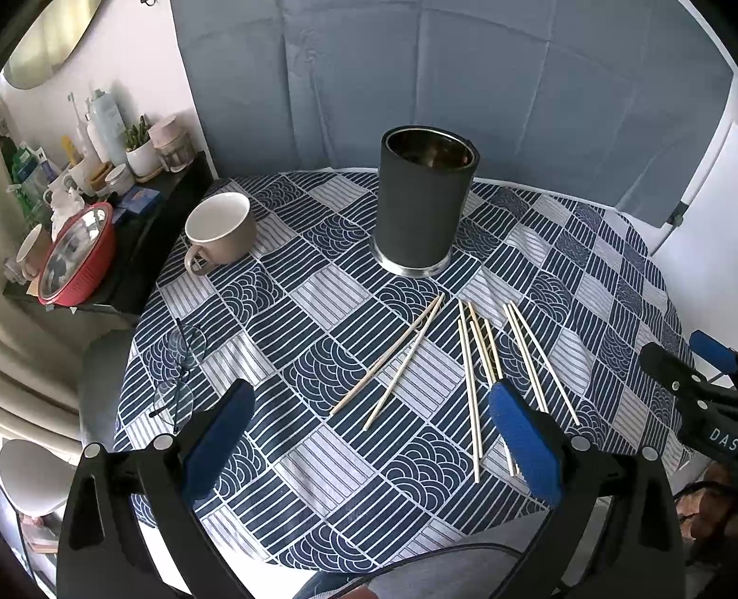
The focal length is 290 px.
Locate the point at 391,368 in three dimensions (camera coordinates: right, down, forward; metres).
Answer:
(0.026, 0.077, 0.319)

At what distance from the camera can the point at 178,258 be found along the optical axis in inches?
15.65

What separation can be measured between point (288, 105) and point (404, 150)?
0.24 m

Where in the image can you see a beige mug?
(220, 233)

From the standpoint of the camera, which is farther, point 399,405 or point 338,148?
point 338,148

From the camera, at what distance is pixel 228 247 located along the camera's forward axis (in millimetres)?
351

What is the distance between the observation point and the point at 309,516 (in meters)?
0.23

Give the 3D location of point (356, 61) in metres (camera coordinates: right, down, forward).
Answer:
(-0.019, -0.362, 0.334)

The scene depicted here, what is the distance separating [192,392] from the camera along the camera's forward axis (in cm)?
28.9

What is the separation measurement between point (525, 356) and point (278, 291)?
329 millimetres

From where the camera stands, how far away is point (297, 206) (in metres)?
0.46

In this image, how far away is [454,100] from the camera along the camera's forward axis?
38.2 centimetres

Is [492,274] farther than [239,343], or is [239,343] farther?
[492,274]

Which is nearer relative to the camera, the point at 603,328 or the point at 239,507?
the point at 239,507

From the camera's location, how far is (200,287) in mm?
368

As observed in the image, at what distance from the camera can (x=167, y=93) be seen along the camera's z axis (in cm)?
33.6

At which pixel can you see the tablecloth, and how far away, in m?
(324, 465), 0.259 m

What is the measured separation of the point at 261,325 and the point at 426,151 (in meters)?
0.30

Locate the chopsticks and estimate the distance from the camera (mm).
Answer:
(471, 370), 314 mm

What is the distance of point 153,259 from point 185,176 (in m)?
0.17

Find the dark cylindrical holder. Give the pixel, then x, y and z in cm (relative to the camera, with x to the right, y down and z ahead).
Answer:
(426, 205), at (6.1, -10.1, 29.7)
